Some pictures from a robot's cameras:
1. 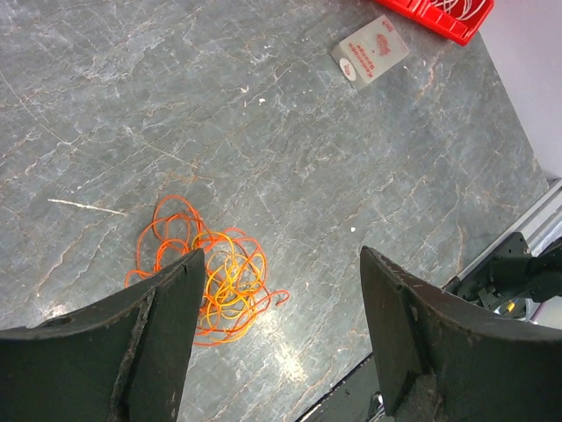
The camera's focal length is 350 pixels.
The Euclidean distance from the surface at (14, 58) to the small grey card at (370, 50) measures four hundred sixteen millimetres.
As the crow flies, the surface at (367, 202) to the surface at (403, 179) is seventy-nine millimetres.
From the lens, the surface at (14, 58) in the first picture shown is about three hundred twenty-five millimetres away.
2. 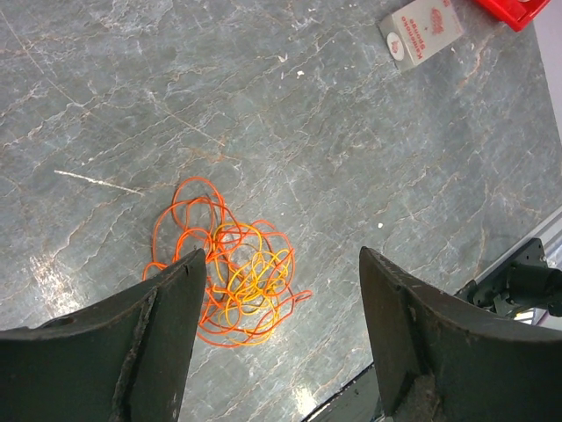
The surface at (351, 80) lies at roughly four hundred nine millimetres from the camera.
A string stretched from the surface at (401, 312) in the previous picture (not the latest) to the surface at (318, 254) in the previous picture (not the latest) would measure three hundred thirty-six millimetres.
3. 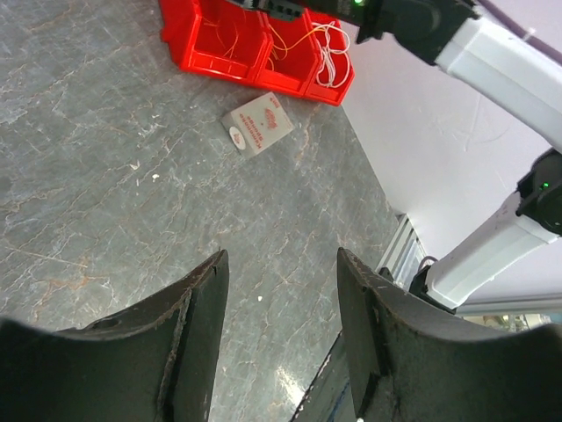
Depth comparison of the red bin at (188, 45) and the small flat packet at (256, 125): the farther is the small flat packet.
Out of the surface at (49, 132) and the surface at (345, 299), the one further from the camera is the surface at (49, 132).
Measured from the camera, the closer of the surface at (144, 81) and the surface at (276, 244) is the surface at (144, 81).
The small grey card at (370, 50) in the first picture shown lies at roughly four hundred eighty-two millimetres from the camera.
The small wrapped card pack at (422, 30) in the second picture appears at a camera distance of four hundred twenty-six millimetres.
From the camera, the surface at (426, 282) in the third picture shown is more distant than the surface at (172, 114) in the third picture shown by one hundred nineteen millimetres.
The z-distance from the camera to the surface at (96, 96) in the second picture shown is two hundred eighty-seven millimetres.
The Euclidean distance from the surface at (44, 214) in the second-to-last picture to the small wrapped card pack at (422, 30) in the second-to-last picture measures four hundred fifty-five millimetres.
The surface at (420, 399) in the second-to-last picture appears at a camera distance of eighty-three millimetres.
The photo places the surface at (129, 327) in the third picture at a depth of sixty-eight millimetres.
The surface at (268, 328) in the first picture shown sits three hundred ninety-one millimetres from the camera.
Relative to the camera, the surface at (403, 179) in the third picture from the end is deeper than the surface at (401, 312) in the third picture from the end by four hundred fourteen millimetres.
